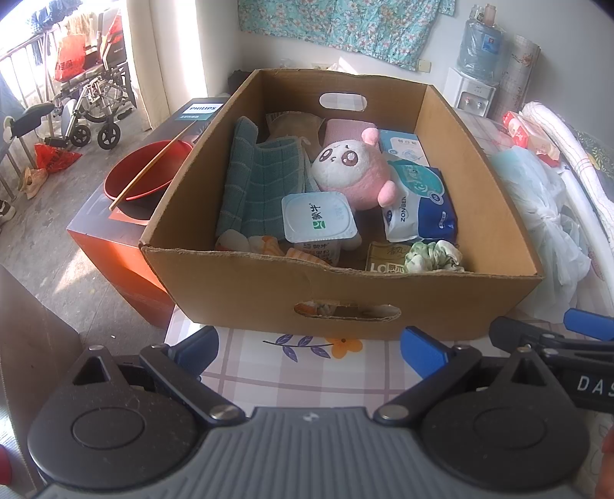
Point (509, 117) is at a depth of 55 cm.
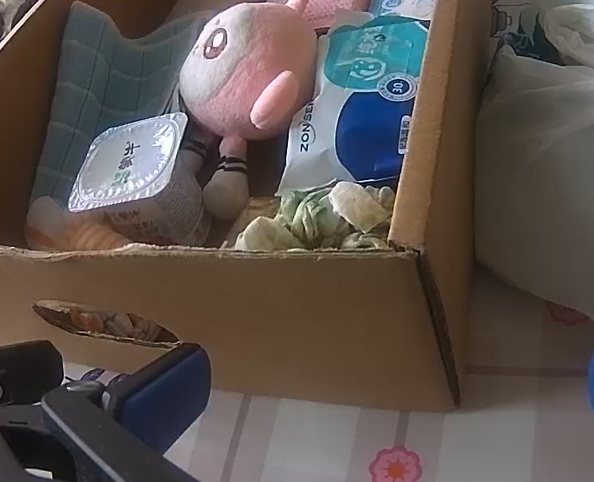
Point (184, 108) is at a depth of 35 cm.
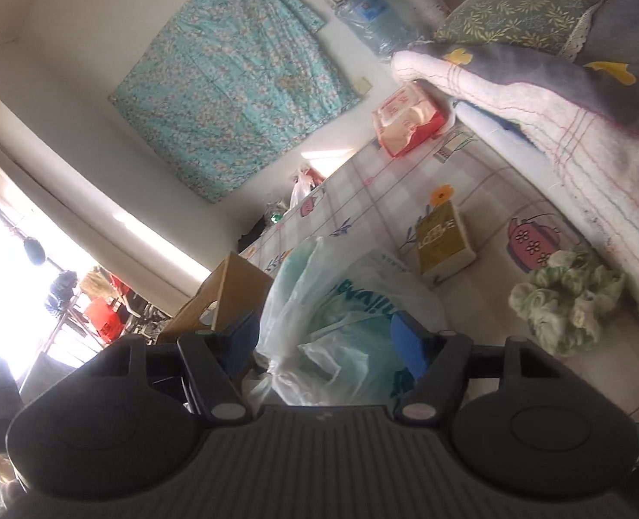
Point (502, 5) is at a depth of 34 cm.
